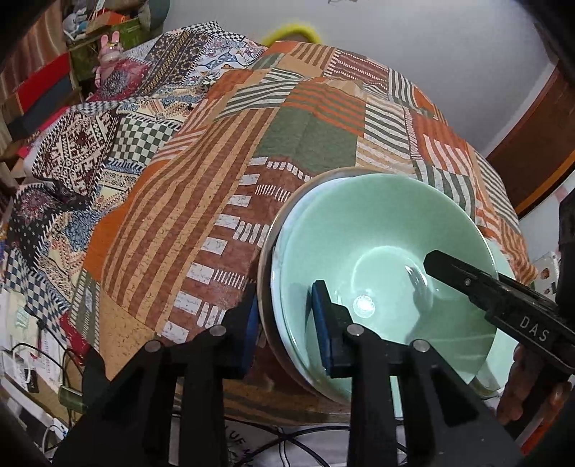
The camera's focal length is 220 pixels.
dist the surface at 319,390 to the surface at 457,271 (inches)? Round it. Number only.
4
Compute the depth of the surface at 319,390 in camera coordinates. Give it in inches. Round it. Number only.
3
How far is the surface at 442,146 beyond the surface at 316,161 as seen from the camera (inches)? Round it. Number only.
4
